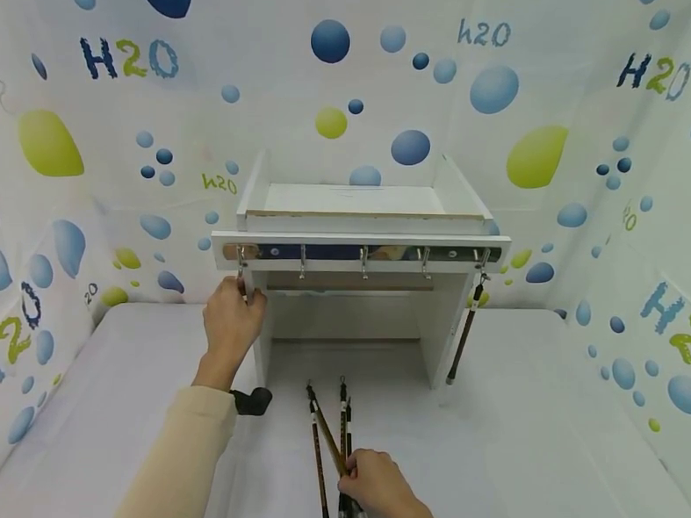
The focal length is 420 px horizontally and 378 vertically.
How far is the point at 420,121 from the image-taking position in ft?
2.283

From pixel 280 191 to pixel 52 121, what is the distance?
1.234 feet

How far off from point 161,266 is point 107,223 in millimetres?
133

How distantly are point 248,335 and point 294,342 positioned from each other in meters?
0.325

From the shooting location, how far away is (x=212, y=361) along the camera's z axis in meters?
0.497

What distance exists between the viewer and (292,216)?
0.518 m

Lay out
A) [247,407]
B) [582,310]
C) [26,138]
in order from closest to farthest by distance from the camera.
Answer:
[247,407], [26,138], [582,310]

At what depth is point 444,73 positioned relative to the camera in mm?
647

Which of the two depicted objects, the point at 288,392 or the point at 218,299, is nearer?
the point at 218,299

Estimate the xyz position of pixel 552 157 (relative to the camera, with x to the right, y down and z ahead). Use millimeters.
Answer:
(372, -203, 757)

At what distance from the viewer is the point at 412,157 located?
2.422ft

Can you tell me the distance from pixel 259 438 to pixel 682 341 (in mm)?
661

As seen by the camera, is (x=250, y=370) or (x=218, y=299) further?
(x=250, y=370)

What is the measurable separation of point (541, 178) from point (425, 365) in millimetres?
448

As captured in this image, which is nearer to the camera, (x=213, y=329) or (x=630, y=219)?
(x=213, y=329)

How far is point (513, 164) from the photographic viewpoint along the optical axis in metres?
0.753

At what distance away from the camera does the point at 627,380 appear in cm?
74.8

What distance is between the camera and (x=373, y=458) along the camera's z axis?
0.556m

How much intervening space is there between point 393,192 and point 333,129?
0.164m

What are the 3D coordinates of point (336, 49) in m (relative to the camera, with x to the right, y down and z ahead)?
(-0.014, -0.342, 0.618)

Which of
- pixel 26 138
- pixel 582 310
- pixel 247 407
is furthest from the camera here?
pixel 582 310

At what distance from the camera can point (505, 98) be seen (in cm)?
67.5

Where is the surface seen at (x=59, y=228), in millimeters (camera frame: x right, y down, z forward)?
(-511, -61, 748)
